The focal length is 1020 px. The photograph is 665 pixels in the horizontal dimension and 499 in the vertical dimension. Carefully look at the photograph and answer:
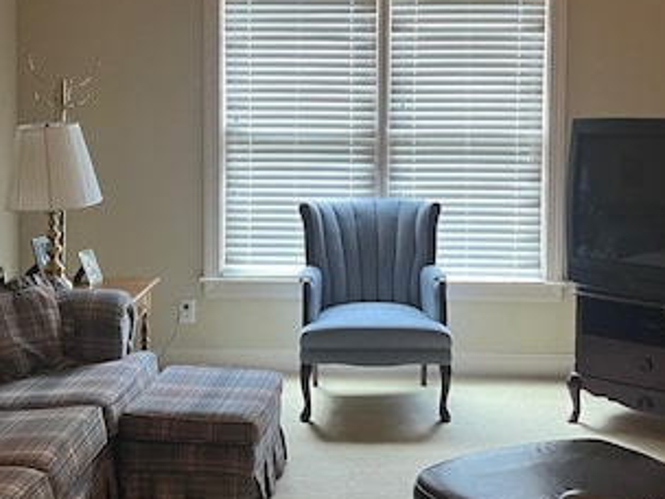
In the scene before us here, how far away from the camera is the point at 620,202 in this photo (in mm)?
4564

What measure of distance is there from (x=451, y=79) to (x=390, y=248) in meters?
0.97

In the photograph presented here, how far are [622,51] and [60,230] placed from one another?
2.94 meters

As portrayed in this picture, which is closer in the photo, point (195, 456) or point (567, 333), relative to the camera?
point (195, 456)

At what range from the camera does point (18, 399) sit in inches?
141

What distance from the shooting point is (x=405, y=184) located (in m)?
5.45

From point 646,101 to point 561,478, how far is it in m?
2.70

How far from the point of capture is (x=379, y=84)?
534cm

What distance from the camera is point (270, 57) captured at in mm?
5351

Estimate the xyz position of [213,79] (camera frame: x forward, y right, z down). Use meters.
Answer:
(5.34, -0.63, -0.90)

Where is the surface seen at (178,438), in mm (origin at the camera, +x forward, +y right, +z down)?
(3654, -540, 658)

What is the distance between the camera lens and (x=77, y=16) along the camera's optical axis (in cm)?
533

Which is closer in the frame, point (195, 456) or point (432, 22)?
point (195, 456)

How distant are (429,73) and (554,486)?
9.14ft

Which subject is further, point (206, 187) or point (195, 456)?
point (206, 187)

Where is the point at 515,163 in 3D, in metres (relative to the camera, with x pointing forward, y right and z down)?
(5.38, 0.97, -0.46)

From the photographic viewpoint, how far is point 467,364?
18.1 feet

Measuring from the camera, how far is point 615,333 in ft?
15.1

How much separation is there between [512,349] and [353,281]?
1.01m

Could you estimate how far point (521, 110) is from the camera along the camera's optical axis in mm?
5331

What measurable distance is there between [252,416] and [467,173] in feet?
7.35
